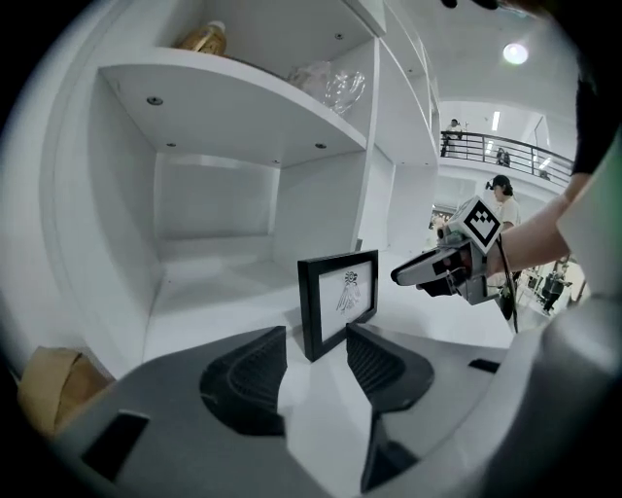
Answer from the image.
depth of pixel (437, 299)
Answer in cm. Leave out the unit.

30

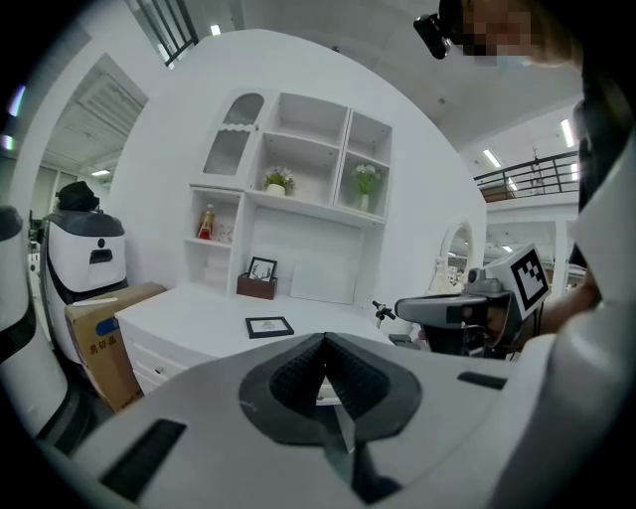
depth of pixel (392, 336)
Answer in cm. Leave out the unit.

88

